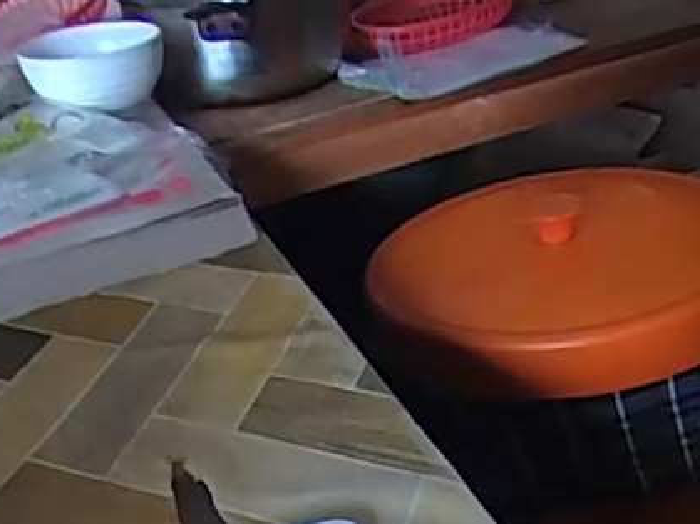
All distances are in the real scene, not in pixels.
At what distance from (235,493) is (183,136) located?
0.427m

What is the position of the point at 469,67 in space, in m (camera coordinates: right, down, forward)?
(0.122, -0.194, 1.004)

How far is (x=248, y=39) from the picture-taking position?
94.6 centimetres

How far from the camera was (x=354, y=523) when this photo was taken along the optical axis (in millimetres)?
432

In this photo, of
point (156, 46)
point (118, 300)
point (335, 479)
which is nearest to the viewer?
point (335, 479)

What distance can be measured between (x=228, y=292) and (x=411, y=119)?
15.26 inches

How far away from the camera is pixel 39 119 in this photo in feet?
2.865

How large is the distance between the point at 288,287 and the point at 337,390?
0.132 meters

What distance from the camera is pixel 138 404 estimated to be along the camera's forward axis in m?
0.568

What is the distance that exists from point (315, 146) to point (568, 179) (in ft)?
0.801

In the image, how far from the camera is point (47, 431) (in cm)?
54.9

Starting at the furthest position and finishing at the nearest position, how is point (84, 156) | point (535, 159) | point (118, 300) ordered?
point (535, 159)
point (84, 156)
point (118, 300)

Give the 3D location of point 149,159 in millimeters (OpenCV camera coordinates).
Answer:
(-159, -80, 809)

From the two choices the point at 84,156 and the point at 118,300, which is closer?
the point at 118,300

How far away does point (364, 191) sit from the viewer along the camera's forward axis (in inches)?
39.02

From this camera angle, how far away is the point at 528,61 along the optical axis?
102.9cm

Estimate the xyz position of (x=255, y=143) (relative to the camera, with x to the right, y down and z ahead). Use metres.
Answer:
(-0.088, -0.110, 0.944)

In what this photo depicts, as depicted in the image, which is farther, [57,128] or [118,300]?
[57,128]

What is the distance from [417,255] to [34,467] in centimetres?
46.4

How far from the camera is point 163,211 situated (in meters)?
0.717

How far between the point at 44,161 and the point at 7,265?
127mm

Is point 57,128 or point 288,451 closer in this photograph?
point 288,451

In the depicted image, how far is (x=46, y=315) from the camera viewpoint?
0.672 metres
